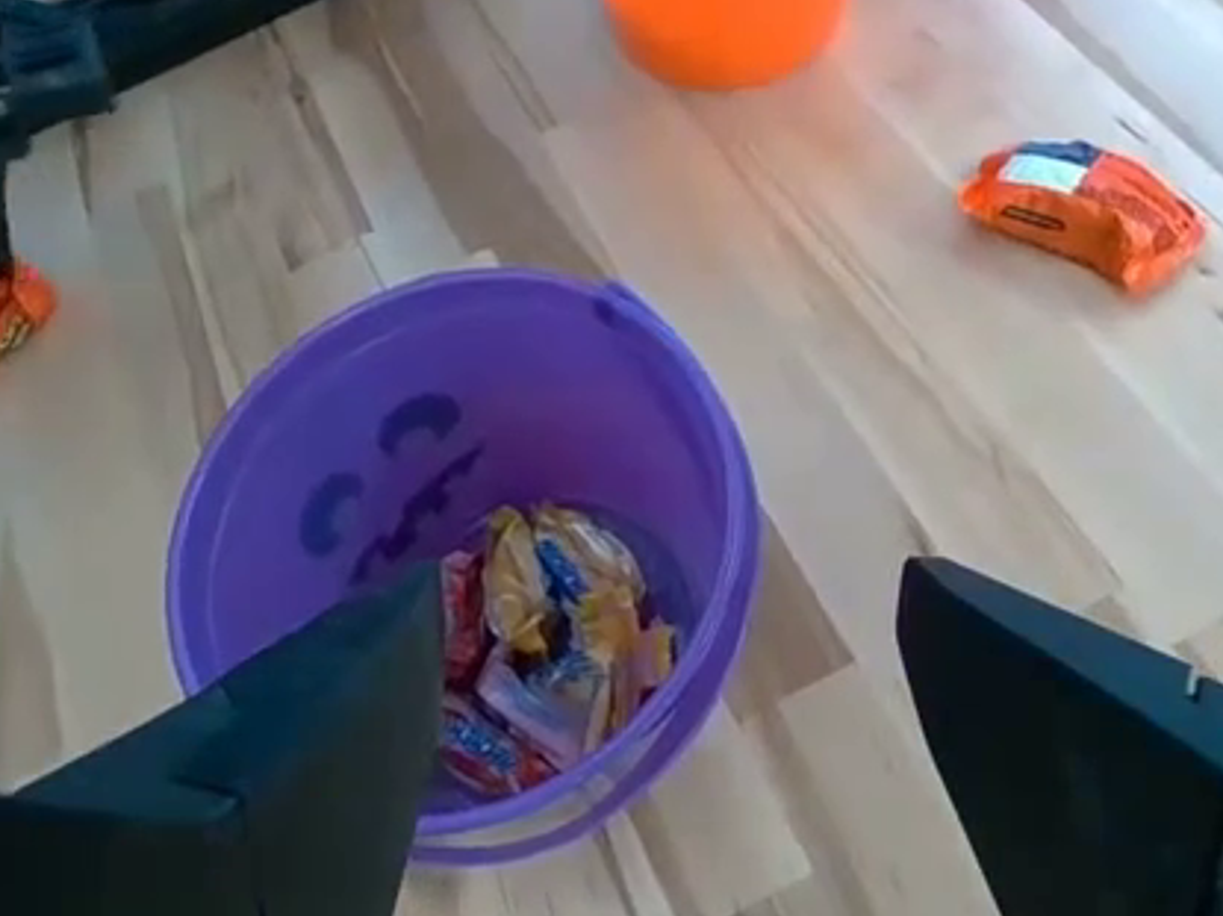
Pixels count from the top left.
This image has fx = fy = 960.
<question>What's the span of the orange-wrapped candy at pixel (1062, 195) along its longest direction?</question>
<answer>~8.1 centimeters.</answer>
<question>What would you say the width of the orange-wrapped candy at pixel (1062, 195) is?</question>
<answer>~4.0 centimeters.</answer>
